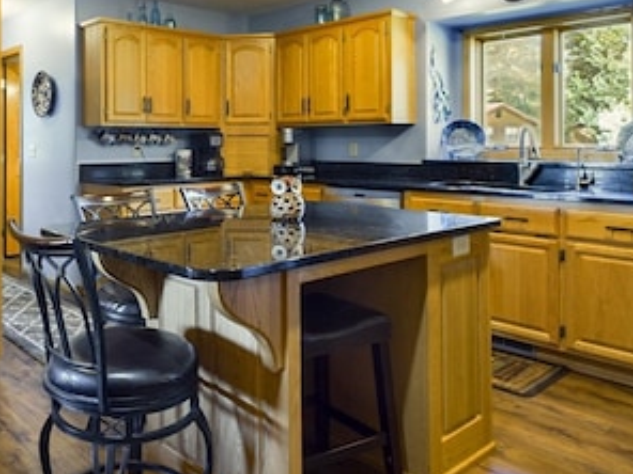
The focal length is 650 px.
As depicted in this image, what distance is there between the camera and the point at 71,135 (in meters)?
4.76

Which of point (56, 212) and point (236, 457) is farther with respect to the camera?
point (56, 212)

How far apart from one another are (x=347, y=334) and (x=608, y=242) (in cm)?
199

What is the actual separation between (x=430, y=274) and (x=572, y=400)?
1446mm

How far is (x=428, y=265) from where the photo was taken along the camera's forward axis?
7.47 ft

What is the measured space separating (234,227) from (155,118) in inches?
113

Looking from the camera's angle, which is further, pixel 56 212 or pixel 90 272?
pixel 56 212

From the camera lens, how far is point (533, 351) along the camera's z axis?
392cm

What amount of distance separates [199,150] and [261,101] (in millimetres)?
682

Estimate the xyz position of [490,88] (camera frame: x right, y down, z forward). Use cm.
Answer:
(121, -108, 494)

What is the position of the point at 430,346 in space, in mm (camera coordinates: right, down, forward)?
(361, 362, 2305)

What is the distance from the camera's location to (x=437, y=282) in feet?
7.57

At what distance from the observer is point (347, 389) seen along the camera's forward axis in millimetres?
2618

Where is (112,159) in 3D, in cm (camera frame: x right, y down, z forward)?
(-163, -62, 496)

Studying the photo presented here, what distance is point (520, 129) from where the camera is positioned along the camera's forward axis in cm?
465

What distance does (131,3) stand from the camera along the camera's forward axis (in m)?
4.99

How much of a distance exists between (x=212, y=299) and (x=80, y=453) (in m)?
1.16

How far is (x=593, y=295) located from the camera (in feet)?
11.7

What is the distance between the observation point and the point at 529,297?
3792 millimetres

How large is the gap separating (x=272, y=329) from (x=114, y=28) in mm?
3588

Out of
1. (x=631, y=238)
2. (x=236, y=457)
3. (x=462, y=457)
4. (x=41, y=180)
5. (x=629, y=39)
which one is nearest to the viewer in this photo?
(x=236, y=457)

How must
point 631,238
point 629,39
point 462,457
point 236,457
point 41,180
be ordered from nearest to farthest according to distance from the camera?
point 236,457
point 462,457
point 631,238
point 629,39
point 41,180

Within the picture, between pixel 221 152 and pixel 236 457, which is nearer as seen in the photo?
pixel 236 457
